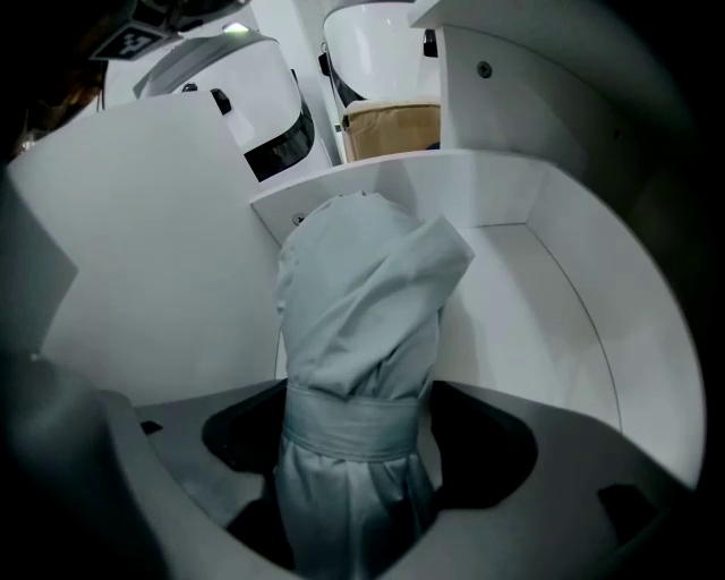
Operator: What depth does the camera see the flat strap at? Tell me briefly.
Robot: 7.4 cm.
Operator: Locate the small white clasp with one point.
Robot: This image doesn't seem to have a small white clasp in it.
